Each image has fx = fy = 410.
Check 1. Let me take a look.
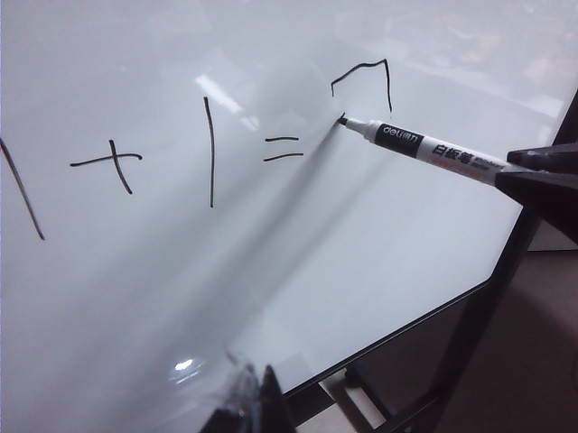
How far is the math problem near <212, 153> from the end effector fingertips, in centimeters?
It measures 16.5 centimetres.
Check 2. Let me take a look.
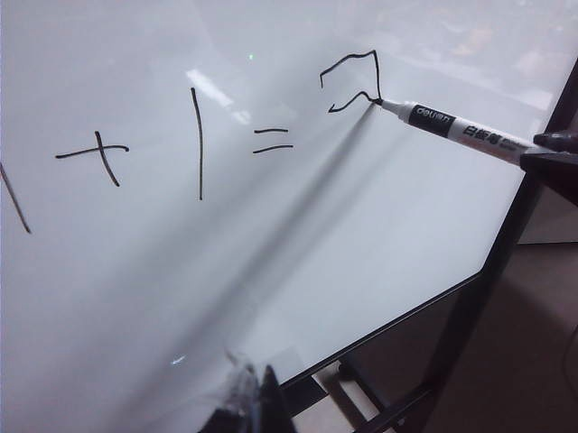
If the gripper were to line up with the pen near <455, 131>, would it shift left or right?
I'd say right.
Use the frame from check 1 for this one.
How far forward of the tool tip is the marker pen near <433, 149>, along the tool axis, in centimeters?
I'd say 16.4 centimetres.
